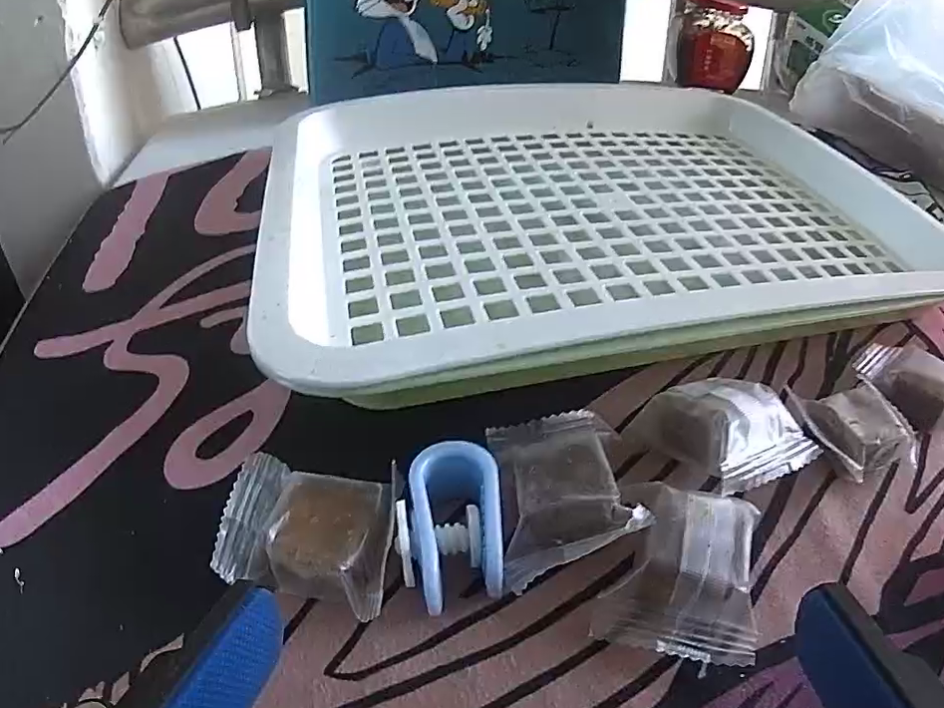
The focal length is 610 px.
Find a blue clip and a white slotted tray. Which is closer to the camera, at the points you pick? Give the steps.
Blue clip: at (452, 471), depth ≈ 15.6 cm
White slotted tray: at (446, 241), depth ≈ 25.0 cm
Compare the depths: 15.6 < 25.0
Answer: blue clip
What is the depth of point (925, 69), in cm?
39.4
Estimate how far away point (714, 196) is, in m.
0.303
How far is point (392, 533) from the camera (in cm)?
14.1
